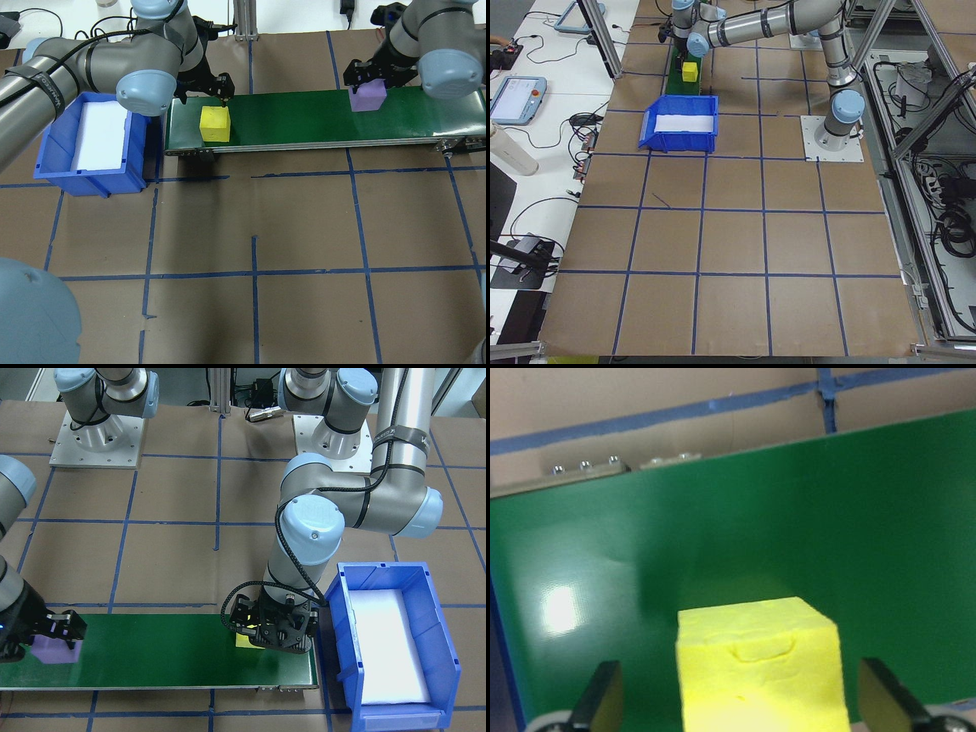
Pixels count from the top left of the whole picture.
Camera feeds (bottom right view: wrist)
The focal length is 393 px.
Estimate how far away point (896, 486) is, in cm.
19.6
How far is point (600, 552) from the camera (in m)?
0.192
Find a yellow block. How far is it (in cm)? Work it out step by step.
Pixel: (760, 672)
Opposite edges: (678, 676), (841, 663)
Span in pixels = sqrt((841 - 678)**2 + (676 - 663)**2) = 164 px
True span ~ 6.1 cm
Depth = focal length * true span / span in pixels = 393 * 6.1 / 164 = 14.6 cm
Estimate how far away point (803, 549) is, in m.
0.198
